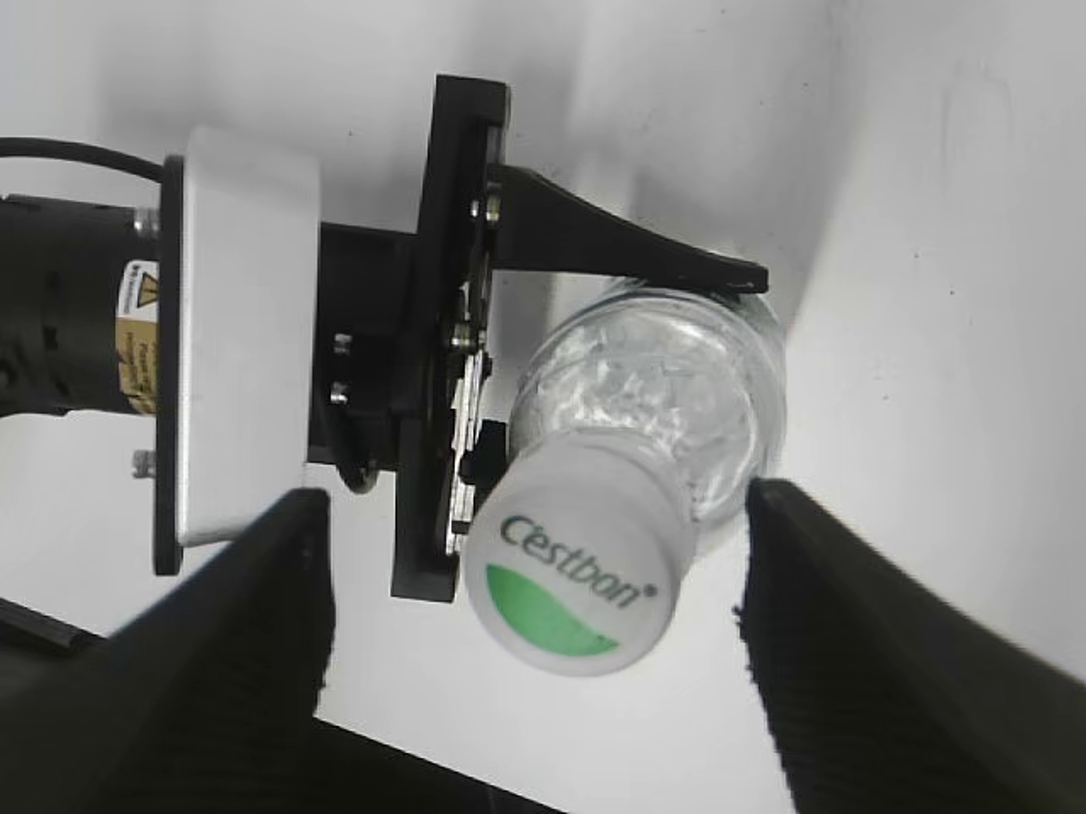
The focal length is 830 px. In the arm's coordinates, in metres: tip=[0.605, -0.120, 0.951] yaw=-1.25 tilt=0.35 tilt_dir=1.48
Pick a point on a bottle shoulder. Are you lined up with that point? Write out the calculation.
Bottle shoulder: pixel (655, 389)
Where the gripper would land: (539, 549)
Error right in the image ≈ 0.007 m
Error up in the image ≈ 0.009 m
Image right, in the arm's axes = (cos(yaw), sin(yaw)) = (cos(-1.25), sin(-1.25)) = (0.315, -0.949)
Image up, in the arm's axes = (-sin(yaw), cos(yaw)) = (0.949, 0.315)
Move = error right · image right + error up · image up = 0.007 · (0.315, -0.949) + 0.009 · (0.949, 0.315) = (0.011, -0.004) m
Target = tip + move = (0.605, -0.120) + (0.011, -0.004) = (0.616, -0.124) m
Length of the move = √(0.011² + (-0.004)²) = 0.012 m
Lined up (within 0.02 m)? 0.012 < 0.02, so yes
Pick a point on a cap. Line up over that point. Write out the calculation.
Cap: pixel (582, 574)
Where the gripper would land: (539, 549)
Error right in the image ≈ 0.007 m
Error up in the image ≈ 0.000 m
Image right, in the arm's axes = (cos(yaw), sin(yaw)) = (cos(-1.25), sin(-1.25)) = (0.315, -0.949)
Image up, in the arm's axes = (-sin(yaw), cos(yaw)) = (0.949, 0.315)
Move = error right · image right + error up · image up = 0.007 · (0.315, -0.949) + 0.000 · (0.949, 0.315) = (0.002, -0.007) m
Target = tip + move = (0.605, -0.120) + (0.002, -0.007) = (0.607, -0.127) m
Length of the move = √(0.002² + (-0.007)²) = 0.007 m
Lined up before the move (within 0.02 m)? 0.007 < 0.02, so yes
